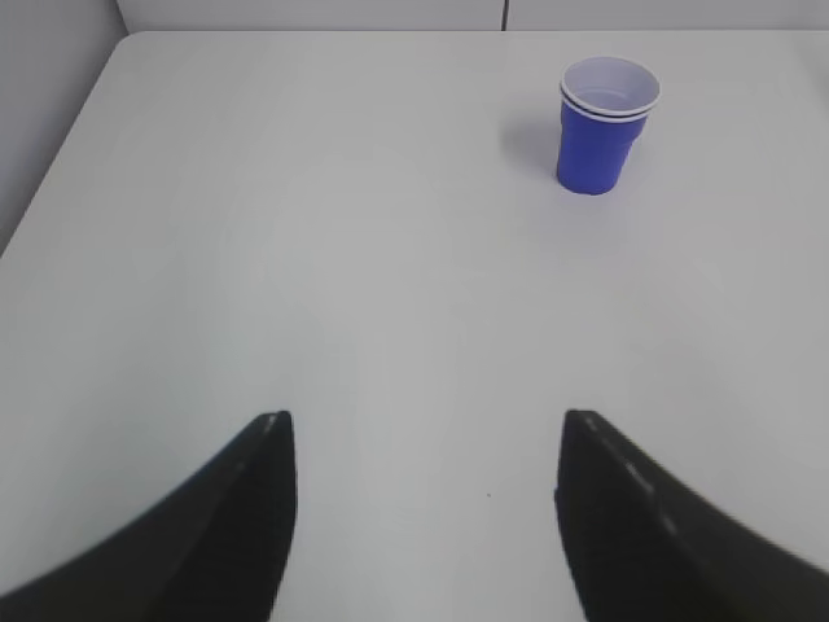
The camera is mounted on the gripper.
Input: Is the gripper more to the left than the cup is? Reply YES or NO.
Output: YES.
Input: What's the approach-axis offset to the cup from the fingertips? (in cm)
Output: ~41.6 centimeters.
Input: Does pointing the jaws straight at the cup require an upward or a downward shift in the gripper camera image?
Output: Up.
